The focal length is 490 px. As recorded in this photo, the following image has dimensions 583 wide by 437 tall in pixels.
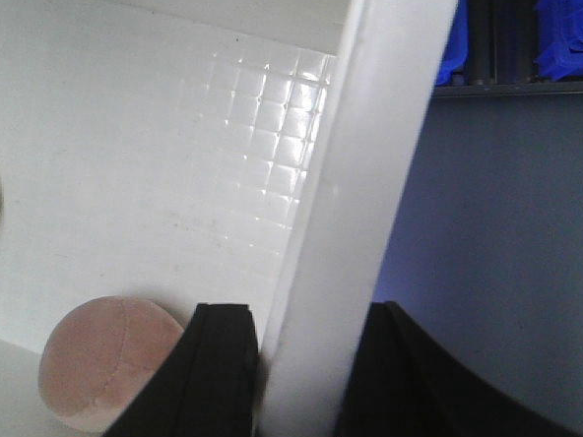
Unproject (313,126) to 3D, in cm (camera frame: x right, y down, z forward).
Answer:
(1.5, -6.1, 32.0)

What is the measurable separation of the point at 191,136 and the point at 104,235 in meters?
0.125

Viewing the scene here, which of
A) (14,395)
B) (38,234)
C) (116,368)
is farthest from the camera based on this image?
(38,234)

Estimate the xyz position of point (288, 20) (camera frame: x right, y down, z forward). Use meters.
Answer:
(-0.002, -0.104, 0.252)

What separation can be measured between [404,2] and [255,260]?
28.8 cm

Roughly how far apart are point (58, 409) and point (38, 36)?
30.1cm

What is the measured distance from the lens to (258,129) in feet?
1.101

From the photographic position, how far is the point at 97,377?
258 millimetres

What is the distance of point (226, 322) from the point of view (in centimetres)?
9.9

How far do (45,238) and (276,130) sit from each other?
26.0cm

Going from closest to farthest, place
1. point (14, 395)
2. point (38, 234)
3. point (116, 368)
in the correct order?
point (116, 368)
point (14, 395)
point (38, 234)

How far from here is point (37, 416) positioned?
300 millimetres

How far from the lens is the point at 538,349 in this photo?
96.8cm

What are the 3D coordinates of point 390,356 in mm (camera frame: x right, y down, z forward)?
(18, 26, 91)

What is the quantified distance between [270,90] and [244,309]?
0.806 feet

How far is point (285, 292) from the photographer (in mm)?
81

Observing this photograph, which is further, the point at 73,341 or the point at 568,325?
the point at 568,325

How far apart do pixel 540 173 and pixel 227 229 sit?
82.3 centimetres

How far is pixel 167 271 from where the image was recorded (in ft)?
1.265

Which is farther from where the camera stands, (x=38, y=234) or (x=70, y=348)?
(x=38, y=234)

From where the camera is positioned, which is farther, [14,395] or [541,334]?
[541,334]

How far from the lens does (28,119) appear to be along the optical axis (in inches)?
17.05

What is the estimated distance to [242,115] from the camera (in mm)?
338
